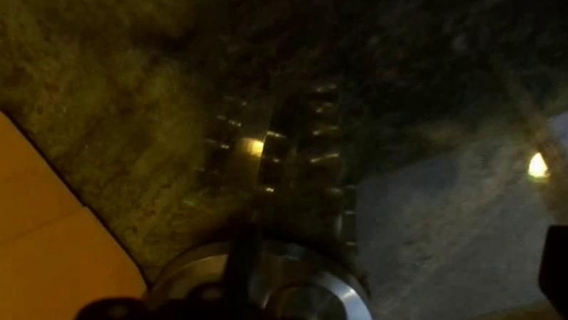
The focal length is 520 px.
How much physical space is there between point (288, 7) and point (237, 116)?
0.267 ft

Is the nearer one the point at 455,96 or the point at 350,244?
the point at 455,96

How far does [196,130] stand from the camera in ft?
1.192

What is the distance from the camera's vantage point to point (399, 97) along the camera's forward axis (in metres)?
0.337

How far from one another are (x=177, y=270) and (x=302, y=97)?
17.7 centimetres

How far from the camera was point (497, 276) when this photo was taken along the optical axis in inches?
16.45

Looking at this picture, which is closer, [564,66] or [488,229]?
[564,66]

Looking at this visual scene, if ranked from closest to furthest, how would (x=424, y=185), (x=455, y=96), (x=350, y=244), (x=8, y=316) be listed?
(x=8, y=316) → (x=455, y=96) → (x=424, y=185) → (x=350, y=244)

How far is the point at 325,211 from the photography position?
395 millimetres

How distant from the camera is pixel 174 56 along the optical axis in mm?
334

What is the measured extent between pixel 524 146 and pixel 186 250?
26.8 centimetres

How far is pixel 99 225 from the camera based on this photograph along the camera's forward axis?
408mm

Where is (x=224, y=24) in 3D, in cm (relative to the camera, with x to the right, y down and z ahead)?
(-3.6, -8.1, 32.0)

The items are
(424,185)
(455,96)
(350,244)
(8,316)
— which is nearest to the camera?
(8,316)

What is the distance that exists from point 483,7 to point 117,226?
30.6 centimetres

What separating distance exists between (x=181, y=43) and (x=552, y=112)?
0.239m

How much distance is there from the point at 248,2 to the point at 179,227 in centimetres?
18.9

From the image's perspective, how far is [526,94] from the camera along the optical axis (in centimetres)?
32.8

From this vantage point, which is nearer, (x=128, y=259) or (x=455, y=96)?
(x=455, y=96)

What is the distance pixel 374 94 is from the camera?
338 mm

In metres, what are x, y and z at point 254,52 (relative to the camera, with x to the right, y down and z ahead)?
(-0.018, -0.066, 0.329)

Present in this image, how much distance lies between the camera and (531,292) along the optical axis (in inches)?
16.71

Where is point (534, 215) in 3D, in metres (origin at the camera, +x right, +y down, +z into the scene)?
(0.186, 0.041, 0.380)
